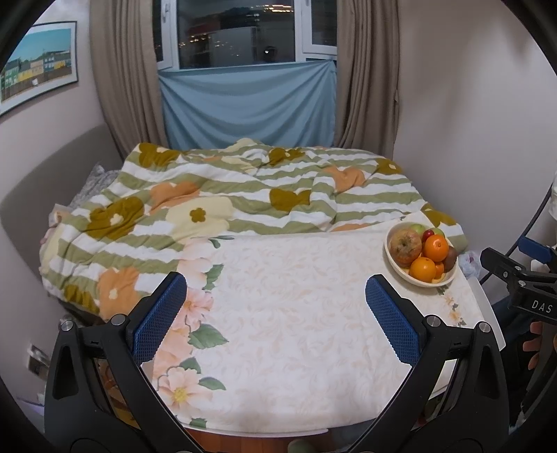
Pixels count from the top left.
- estimated depth of the spot at pixel [296, 70]: 1272 mm
- depth to the spot at pixel [128, 90]: 1006 mm
- direct distance the spot at pixel [403, 367]–the spot at pixel [160, 71]: 1902 mm
- true distance the spot at pixel [190, 190] to the spot at pixel [296, 70]: 1100 mm
- viewer distance to the spot at pixel [103, 268]: 609 mm
- the spot at pixel [128, 90] / the spot at pixel [103, 268] distance: 1166 mm
